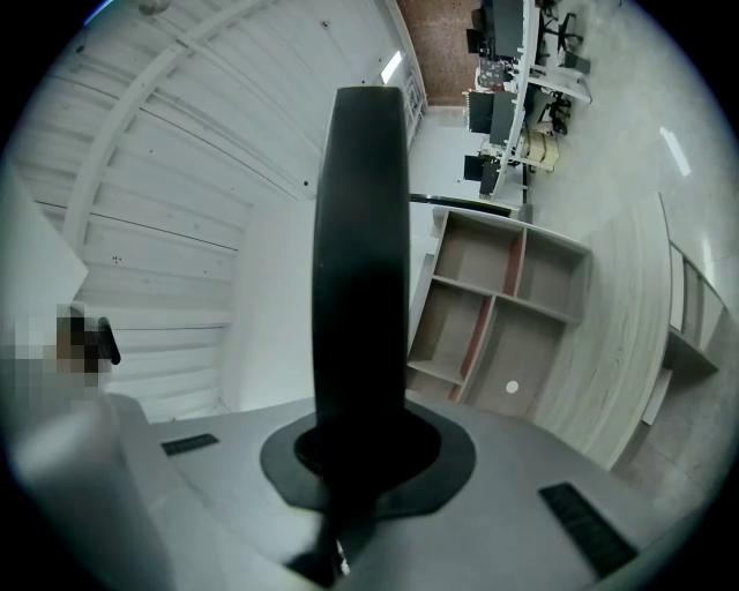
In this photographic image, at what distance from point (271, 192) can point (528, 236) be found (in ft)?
6.271

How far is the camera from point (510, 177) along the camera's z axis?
7.859 feet

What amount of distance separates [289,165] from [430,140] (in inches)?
139.01

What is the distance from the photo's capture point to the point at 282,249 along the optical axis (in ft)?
3.361

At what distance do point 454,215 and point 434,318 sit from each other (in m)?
0.394

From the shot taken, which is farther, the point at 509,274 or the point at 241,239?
the point at 241,239

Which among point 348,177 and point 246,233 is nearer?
point 348,177

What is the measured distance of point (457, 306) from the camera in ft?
2.074

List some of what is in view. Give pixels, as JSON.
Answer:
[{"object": "dark bar", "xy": [360, 267]}]

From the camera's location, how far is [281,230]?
1056mm

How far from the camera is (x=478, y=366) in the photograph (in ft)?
1.894

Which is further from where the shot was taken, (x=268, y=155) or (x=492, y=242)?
(x=268, y=155)

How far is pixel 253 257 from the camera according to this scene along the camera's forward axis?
45.46 inches

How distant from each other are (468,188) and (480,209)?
1.640ft

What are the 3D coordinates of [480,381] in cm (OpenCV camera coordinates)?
(41.5, 32.8, 56.7)

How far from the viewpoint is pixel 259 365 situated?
1.026 metres

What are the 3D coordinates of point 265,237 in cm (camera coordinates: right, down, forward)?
(-78.7, -43.3, 112.2)

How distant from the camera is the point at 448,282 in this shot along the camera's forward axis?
0.533 m
